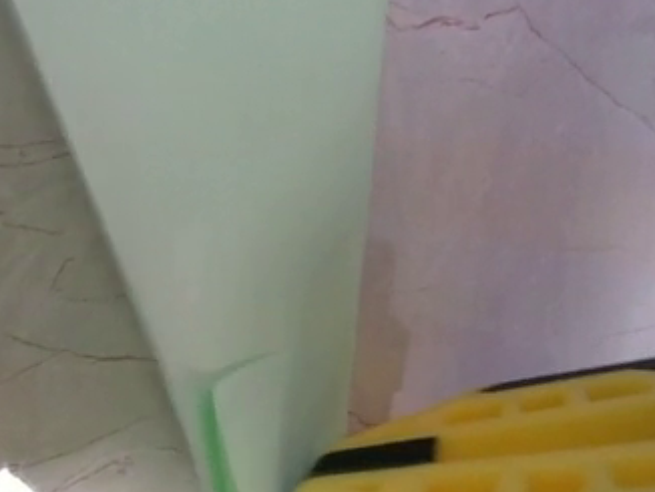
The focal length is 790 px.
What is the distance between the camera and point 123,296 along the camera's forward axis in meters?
0.11

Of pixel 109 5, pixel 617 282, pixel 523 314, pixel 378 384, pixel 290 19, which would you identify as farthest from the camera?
pixel 617 282

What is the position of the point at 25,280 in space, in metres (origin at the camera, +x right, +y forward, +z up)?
(-0.039, 0.097, -0.004)

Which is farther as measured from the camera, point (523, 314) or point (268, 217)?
point (523, 314)

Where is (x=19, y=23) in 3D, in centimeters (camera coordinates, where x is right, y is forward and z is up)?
(-3.7, 9.1, 2.7)

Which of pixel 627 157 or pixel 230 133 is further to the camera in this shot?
pixel 627 157

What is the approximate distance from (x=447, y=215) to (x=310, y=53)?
4.6cm

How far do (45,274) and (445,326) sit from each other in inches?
3.39

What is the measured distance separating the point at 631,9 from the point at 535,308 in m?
0.07

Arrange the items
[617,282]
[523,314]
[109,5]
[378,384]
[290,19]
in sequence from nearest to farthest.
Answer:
[109,5] < [290,19] < [378,384] < [523,314] < [617,282]

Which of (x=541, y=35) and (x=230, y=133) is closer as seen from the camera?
(x=230, y=133)

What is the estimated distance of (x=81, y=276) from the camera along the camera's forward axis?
0.337 feet

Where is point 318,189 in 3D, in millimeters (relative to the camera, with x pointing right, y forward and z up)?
(-2, 129, 9)

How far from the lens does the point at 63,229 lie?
0.10 meters

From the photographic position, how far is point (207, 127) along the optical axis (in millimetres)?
112

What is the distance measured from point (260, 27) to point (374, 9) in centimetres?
2.4

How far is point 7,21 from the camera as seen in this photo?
0.09 m

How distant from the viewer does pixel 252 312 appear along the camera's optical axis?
0.401 ft

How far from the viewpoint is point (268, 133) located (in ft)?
0.39

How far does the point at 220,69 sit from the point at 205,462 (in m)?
0.06

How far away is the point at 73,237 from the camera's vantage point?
0.10 meters

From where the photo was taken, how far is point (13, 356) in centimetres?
9.8

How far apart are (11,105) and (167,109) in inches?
0.87
